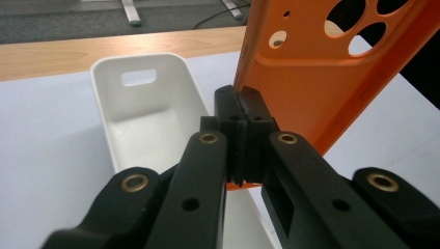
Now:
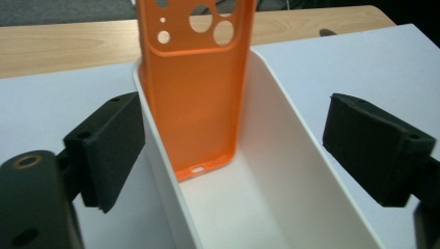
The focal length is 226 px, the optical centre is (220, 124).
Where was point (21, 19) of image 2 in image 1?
[27, 36]
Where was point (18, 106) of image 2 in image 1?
[19, 99]
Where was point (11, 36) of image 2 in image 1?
[17, 51]
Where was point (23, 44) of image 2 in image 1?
[25, 56]
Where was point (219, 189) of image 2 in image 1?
[163, 158]
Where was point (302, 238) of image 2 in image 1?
hidden
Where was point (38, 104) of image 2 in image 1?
[34, 97]
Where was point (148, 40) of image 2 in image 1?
moved
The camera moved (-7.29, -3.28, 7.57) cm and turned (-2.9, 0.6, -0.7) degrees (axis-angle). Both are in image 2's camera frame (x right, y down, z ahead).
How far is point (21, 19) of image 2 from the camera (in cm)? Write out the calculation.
In image 1: (27, 36)
Lens distortion: small
With the camera's turn undone = (27, 36) rotated by (2.9, -0.6, 0.7) degrees = (20, 19)
Shift in x = 20 − 21 = -1 px, too small to triangulate
Estimated depth ≈ 106.2 cm
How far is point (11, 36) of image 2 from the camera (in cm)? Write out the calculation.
In image 1: (17, 51)
Lens distortion: small
With the camera's turn undone = (17, 51) rotated by (2.9, -0.6, 0.7) degrees = (10, 35)
Shift in x = 10 − 11 = -1 px, too small to triangulate
Estimated depth ≈ 25.7 cm
